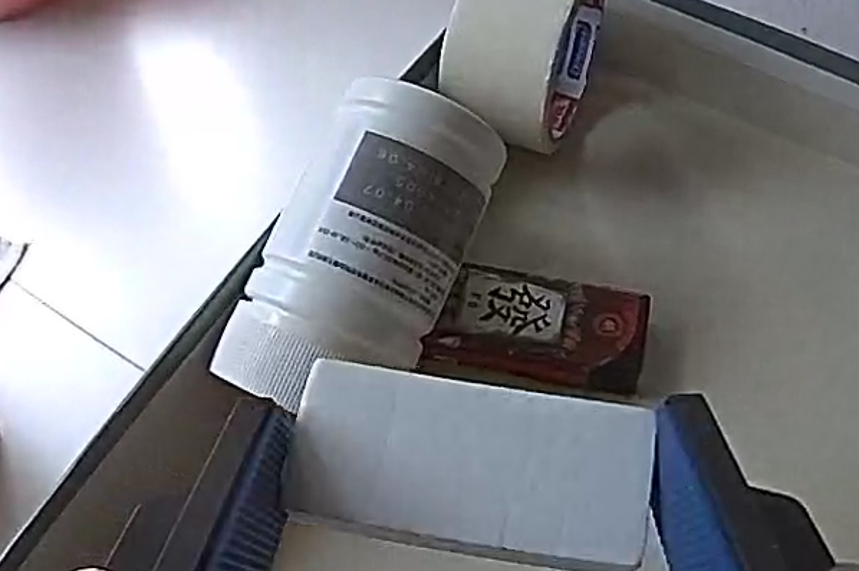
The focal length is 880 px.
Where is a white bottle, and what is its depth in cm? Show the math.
Pixel: (374, 231)
Edges: (282, 213), (447, 294)
Size in pixels = sqrt((447 - 282)^2 + (294 - 213)^2) = 184 px
Actual size ≈ 3.6 cm
Distance = focal length * actual size / size in pixels = 880 * 3.6 / 184 = 17.2 cm
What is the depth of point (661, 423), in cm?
11.2
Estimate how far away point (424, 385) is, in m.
0.118
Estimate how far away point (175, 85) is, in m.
1.055
